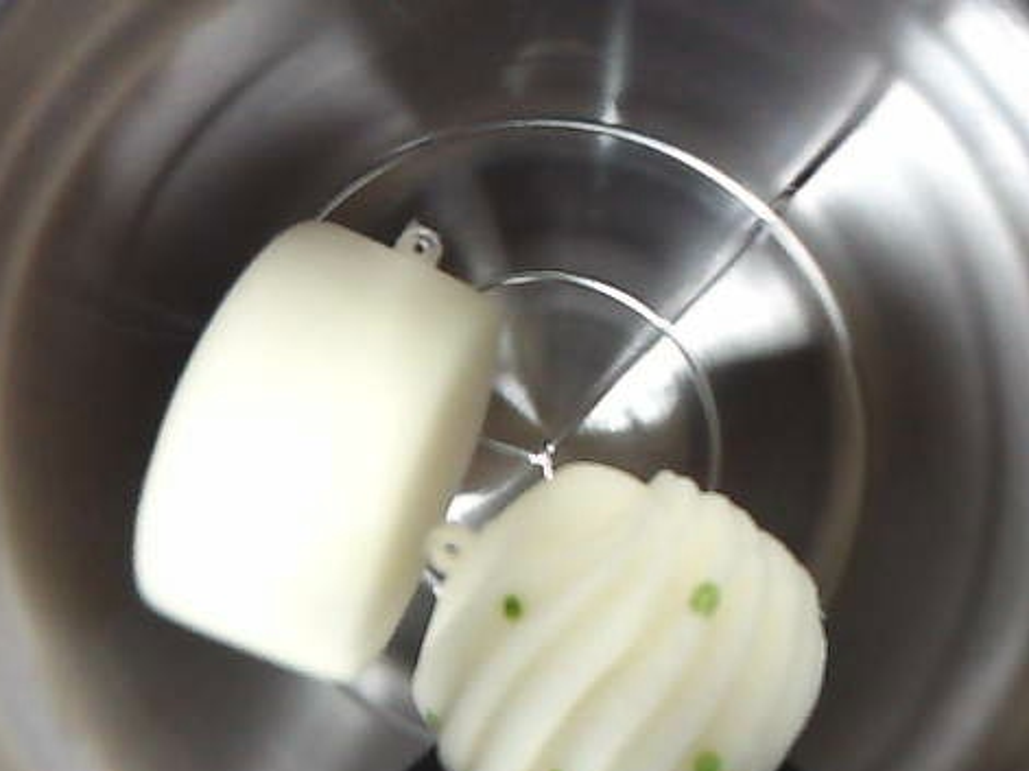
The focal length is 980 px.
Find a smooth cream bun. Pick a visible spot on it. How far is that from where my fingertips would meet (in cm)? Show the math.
Where the fingertips would meet: pixel (602, 757), depth ≈ 12.3 cm
Smooth cream bun: pixel (315, 479), depth ≈ 11.9 cm
Ahead = object depth − fingertip depth = 11.9 − 12.3 = -0.4 cm
Right of the fingertips ≈ -3.5 cm
Down from the fingertips ≈ -3.5 cm
Straight-line distance = √(ahead² + right² + down²) = √((-0.4)² + (-3.5)² + (-3.5)²) = 5.0 cm
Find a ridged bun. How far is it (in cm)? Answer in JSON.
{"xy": [621, 700], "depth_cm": 9.4}
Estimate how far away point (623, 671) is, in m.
0.095
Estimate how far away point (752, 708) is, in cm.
10.1
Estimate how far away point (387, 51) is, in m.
0.148
